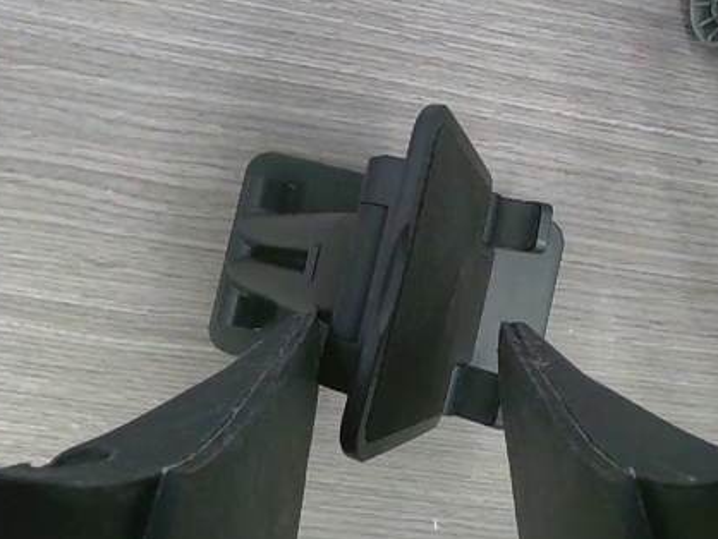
* **front-most of the spot at pixel <275, 417>, the spot at pixel <83, 198>:** the spot at pixel <275, 417>
* **measured depth of the spot at pixel <447, 81>:** 241 mm
* **depth reading for the spot at pixel <627, 239>:** 244 mm
* **sensor-to-spot at pixel <691, 457> distance:** 72 mm
* **true distance the spot at pixel <83, 198> to the spot at pixel <627, 239>:** 194 mm
* **the spot at pixel <256, 74> depth estimate:** 238 mm
